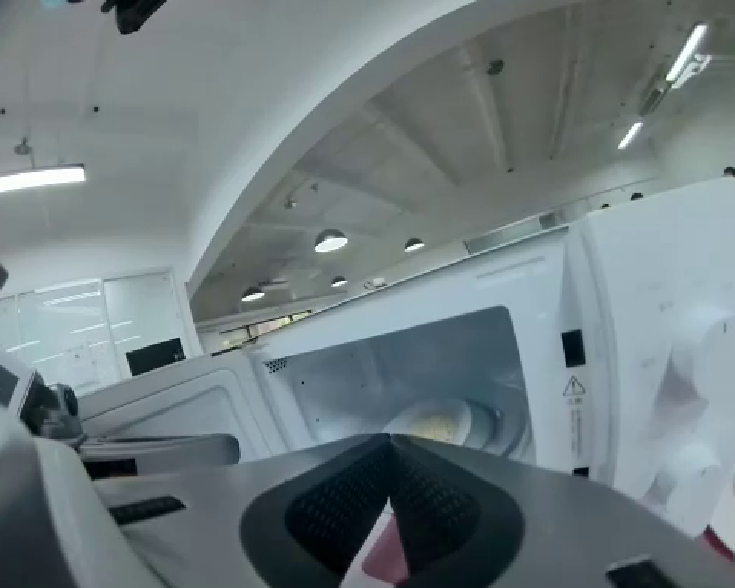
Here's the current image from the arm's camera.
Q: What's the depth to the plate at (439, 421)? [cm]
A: 26.8 centimetres
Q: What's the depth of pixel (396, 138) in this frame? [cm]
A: 279.8 centimetres
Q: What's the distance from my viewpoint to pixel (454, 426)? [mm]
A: 246 millimetres
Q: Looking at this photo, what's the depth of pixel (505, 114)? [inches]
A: 98.4 inches
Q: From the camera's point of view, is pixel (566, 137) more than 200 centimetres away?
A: Yes
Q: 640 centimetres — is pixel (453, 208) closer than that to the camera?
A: Yes
